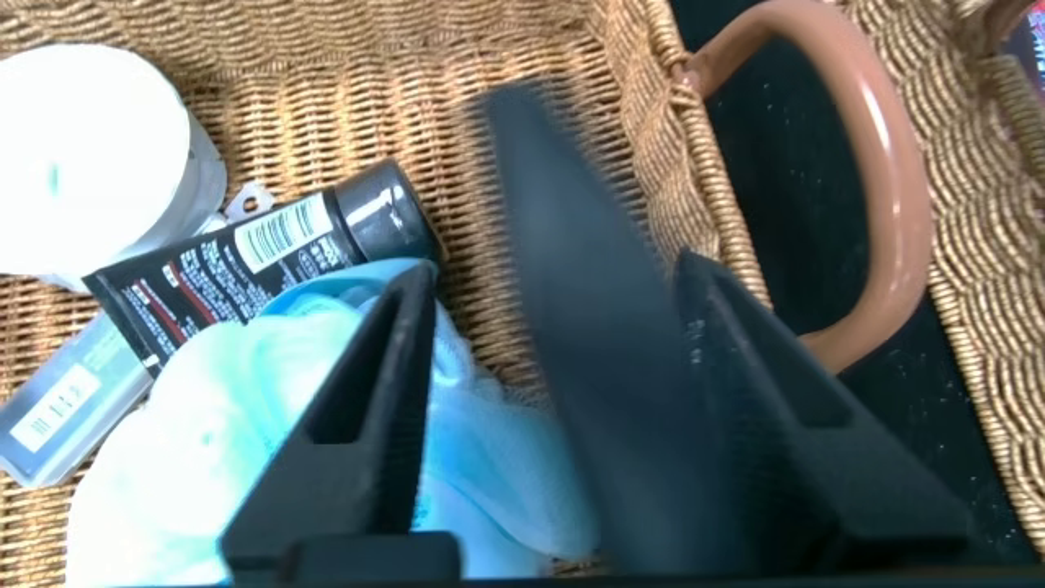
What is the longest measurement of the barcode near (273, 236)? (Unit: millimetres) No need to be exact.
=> Around 37 millimetres.
